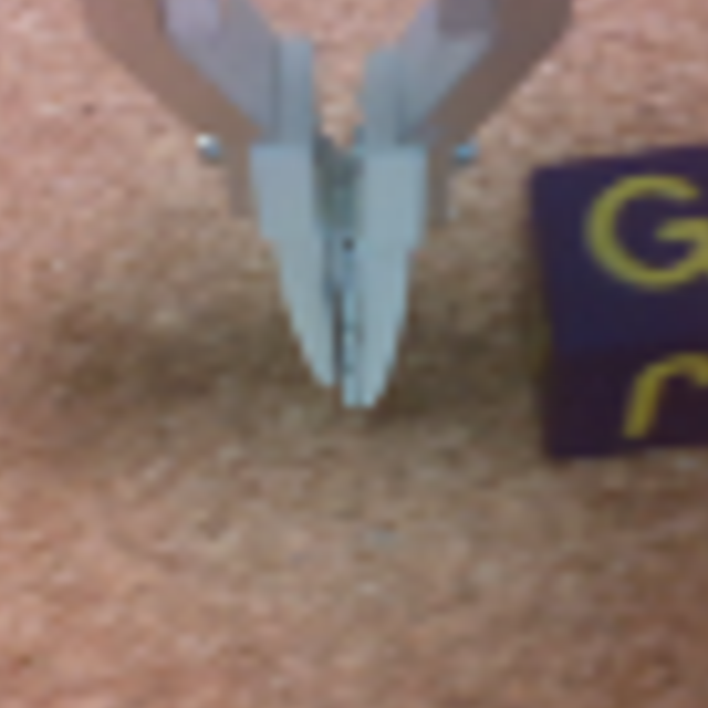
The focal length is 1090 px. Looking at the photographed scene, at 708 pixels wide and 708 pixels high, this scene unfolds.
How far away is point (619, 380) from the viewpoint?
0.16 metres

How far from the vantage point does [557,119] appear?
0.726 ft

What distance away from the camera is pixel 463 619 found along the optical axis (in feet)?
0.56

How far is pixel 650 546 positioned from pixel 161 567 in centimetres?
7.9

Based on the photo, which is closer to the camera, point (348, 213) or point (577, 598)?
point (577, 598)

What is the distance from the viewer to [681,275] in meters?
0.15

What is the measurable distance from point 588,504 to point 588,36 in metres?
0.11

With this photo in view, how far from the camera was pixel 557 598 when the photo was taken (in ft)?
0.56

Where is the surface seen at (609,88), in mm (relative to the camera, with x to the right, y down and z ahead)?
(52, -55, 224)

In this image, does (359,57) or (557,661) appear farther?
(359,57)

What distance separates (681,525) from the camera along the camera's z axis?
0.567 feet

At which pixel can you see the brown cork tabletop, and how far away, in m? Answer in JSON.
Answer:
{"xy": [140, 577], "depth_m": 0.182}

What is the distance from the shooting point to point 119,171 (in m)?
0.23

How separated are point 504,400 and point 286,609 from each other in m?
0.05

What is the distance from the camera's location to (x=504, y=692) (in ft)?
0.54

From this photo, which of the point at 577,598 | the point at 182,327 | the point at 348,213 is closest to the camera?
the point at 577,598

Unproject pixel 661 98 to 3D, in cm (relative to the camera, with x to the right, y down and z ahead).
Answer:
(6.2, -5.2, 22.1)
